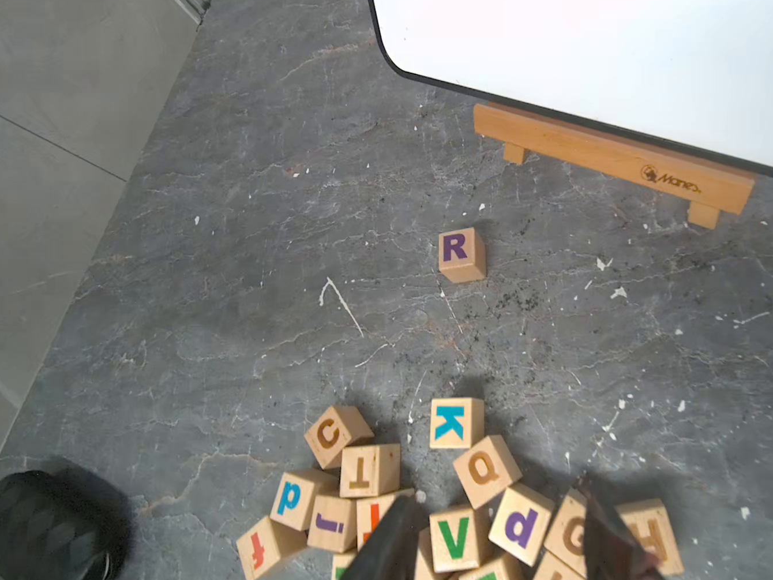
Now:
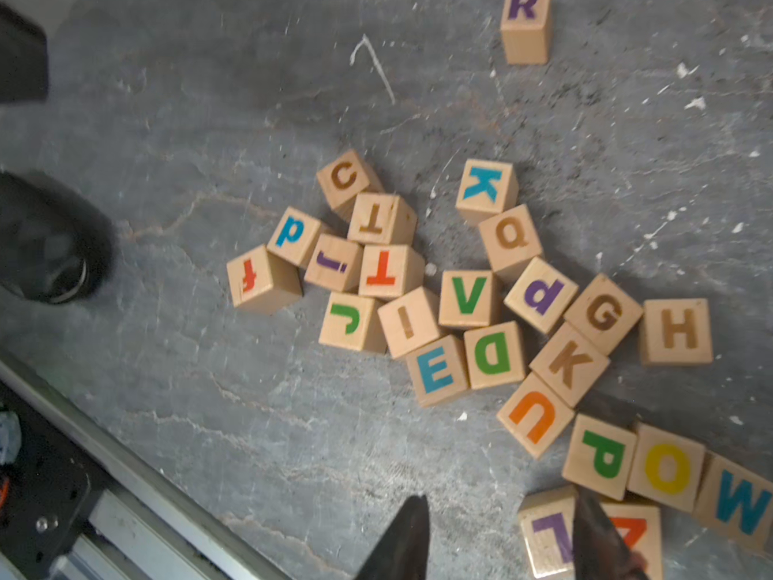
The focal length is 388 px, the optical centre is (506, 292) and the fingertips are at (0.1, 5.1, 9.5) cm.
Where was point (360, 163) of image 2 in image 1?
[340, 416]
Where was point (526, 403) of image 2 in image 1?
out of view
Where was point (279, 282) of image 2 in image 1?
[285, 551]
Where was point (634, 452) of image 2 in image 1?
out of view
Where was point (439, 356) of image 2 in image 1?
out of view
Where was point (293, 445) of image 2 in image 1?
out of view
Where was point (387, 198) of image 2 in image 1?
[369, 450]
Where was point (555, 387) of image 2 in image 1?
out of view
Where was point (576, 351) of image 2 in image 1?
out of view
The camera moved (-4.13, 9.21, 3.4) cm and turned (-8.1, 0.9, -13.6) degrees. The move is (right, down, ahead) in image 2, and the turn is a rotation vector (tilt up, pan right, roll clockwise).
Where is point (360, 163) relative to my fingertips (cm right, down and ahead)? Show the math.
In image 1: (340, 416)
Lens distortion: small, but non-square pixels can throw off triangulation
Estimated depth ≈ 25.0 cm
Right of the camera ≈ -9.4 cm
Down from the camera ≈ -7.7 cm
Offset = (right, down, depth) − fingertips = (-9.4, -7.7, 25.0) − (0.1, 5.1, 9.5) = (-9.5, -12.8, 15.5) cm
Would closing now pinch that exact spot? no
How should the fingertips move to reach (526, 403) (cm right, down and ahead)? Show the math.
In image 1: out of view, so can't triangulate
Estimated depth ≈ 19.9 cm
Right of the camera ≈ 1.1 cm
Down from the camera ≈ 5.3 cm
Offset = (right, down, depth) − fingertips = (1.1, 5.3, 19.9) − (0.1, 5.1, 9.5) = (1.0, 0.2, 10.4) cm
Would closing now pinch that exact spot? no
